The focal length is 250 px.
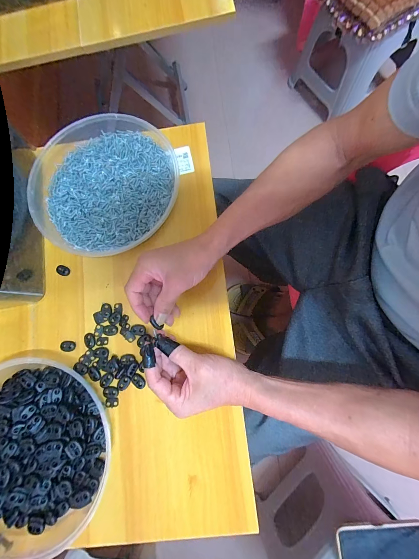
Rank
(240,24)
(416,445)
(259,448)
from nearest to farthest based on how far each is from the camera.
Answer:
(416,445), (259,448), (240,24)

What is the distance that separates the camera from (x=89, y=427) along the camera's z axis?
33.7 cm

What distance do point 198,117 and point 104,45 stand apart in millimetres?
701

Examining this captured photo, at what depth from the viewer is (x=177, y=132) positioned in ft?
1.436

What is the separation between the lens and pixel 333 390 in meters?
0.308

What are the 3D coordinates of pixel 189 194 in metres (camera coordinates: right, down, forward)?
(-0.032, -0.138, 0.415)

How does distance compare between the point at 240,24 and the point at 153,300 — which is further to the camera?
the point at 240,24

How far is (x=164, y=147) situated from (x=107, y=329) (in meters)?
0.290

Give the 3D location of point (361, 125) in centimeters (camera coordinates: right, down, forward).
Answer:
(17.5, -17.7, 29.3)

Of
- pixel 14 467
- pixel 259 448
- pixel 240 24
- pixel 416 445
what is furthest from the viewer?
pixel 240 24

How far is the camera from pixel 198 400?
0.282 m

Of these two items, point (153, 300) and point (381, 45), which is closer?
point (153, 300)

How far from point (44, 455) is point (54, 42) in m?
0.762

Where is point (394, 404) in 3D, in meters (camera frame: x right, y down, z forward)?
(0.210, 0.142, 0.288)

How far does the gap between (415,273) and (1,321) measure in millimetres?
592

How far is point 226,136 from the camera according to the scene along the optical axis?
3.823 ft

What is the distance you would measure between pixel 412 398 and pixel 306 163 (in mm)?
311

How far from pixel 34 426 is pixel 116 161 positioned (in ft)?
1.289

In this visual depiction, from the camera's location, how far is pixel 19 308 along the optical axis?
0.394 meters

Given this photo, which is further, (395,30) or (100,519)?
(395,30)

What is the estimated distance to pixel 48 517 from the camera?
326 mm

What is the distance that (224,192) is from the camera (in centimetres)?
51.3

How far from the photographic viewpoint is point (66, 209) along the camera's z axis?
392 mm
